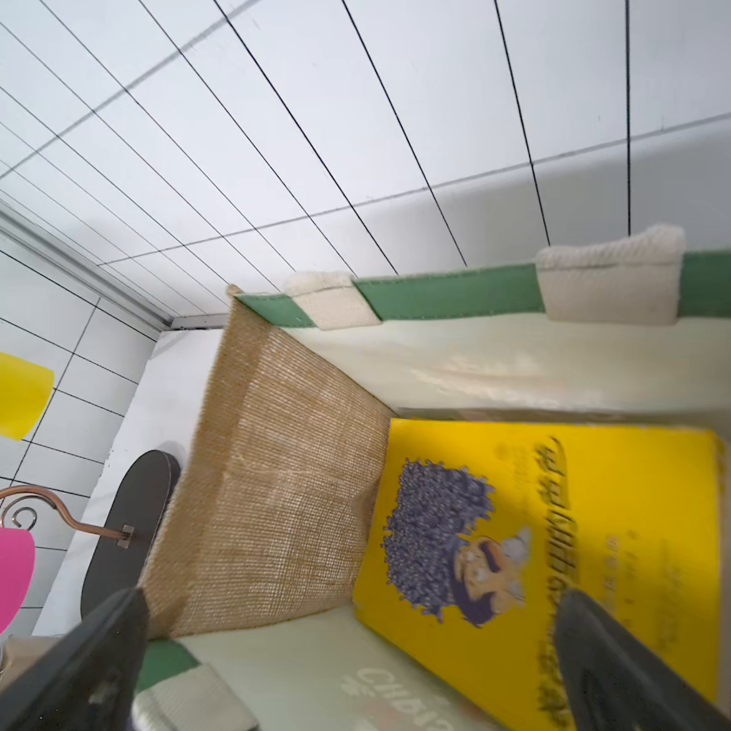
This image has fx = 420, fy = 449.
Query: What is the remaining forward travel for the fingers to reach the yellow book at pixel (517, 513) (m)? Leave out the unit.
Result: 0.13
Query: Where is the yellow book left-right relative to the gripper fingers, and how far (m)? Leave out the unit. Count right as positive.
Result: 0.10
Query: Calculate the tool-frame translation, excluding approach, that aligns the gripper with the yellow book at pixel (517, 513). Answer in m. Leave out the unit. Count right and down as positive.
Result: [0.10, 0.09]
